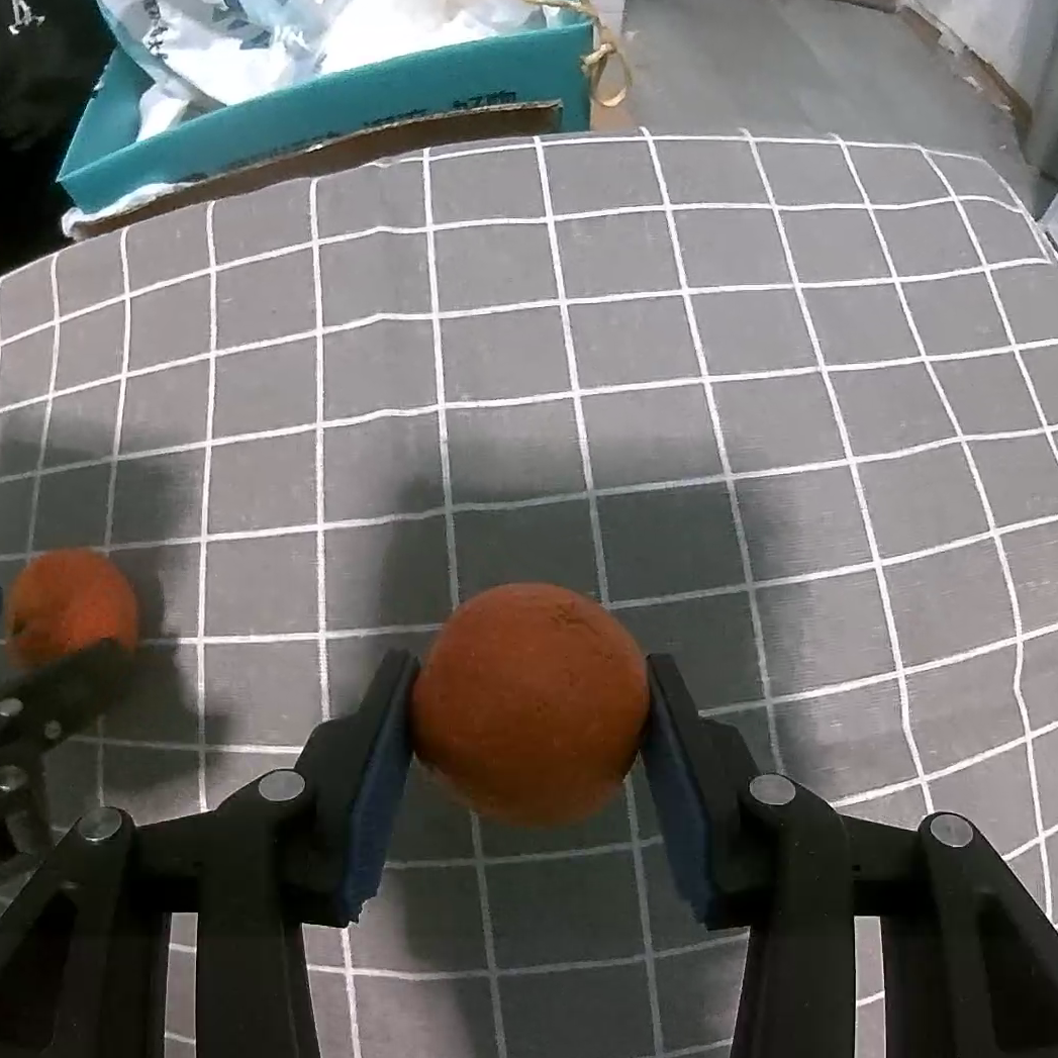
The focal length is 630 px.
the orange near (533, 684) real width (mm): 37
depth reading for the orange near (533, 684) (mm): 92
